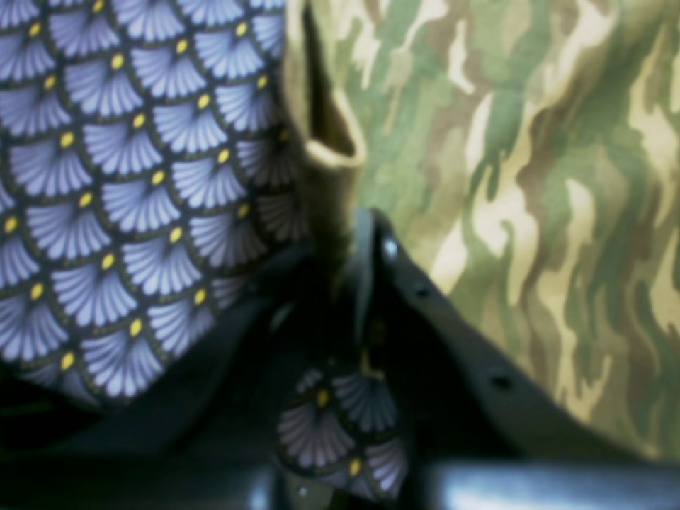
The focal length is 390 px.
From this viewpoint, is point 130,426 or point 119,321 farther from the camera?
point 119,321

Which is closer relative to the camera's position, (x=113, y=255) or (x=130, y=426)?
(x=130, y=426)

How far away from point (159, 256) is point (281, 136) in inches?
2.84

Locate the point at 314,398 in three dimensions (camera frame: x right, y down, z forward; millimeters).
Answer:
(-10, 56, 150)

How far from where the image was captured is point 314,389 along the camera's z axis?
0.151m

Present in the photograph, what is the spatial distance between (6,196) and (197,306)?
0.289ft

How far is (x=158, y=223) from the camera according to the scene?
0.513ft

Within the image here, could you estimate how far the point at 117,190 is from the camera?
15.8cm

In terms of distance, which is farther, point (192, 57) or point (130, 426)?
point (192, 57)

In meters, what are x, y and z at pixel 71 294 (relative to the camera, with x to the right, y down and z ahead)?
(-0.103, 0.015, 0.148)

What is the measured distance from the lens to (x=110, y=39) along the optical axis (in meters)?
0.169

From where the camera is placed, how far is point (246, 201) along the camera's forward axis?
0.531 feet

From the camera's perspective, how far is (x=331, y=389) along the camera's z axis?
5.97 inches

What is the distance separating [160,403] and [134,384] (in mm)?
102

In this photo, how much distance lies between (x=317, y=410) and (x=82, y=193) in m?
0.129

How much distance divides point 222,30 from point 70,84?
69mm

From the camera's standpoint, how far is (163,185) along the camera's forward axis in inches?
6.31

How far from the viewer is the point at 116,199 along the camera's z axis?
15.7cm

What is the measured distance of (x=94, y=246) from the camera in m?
0.152

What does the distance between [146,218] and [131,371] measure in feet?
0.197

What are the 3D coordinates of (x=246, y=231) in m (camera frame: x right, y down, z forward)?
(-0.039, -0.010, 0.159)
